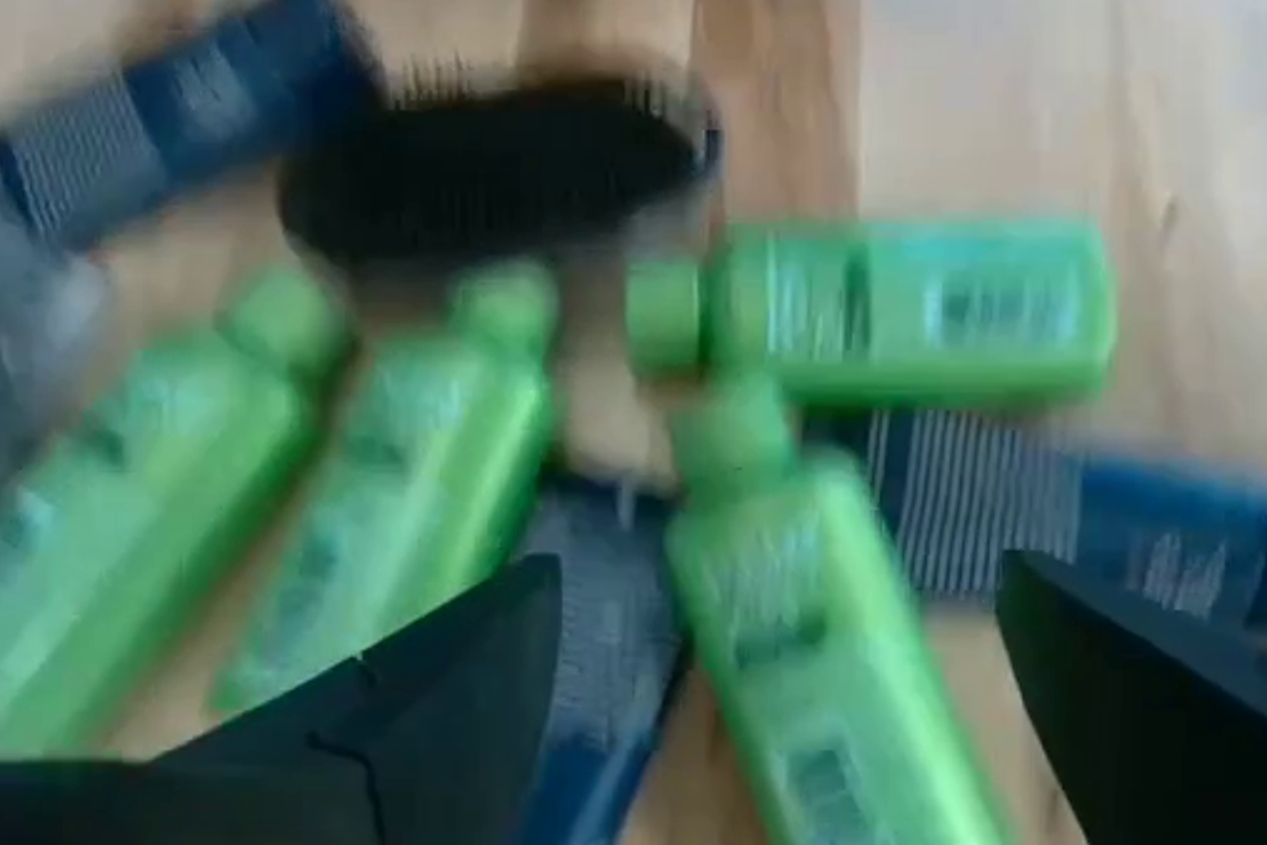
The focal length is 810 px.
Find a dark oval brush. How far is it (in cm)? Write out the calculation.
Location: (498, 166)
Edge pixels: (280, 198), (719, 125)
Apparent size = √((719 − 280)² + (198 − 125)²) = 445 px
Actual size ≈ 10.0 cm
Distance = focal length × actual size ÷ apparent size = 810 × 10.0 ÷ 445 = 18.2 cm
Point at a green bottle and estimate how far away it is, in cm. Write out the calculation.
Location: (870, 786)
Edge pixels: (718, 695), (917, 615)
Apparent size = √((917 − 718)² + (695 − 615)²) = 214 px
Actual size ≈ 3.6 cm
Distance = focal length × actual size ÷ apparent size = 810 × 3.6 ÷ 214 = 13.6 cm
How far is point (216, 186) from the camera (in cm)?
18.8
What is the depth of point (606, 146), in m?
0.188
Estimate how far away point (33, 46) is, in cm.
20.3
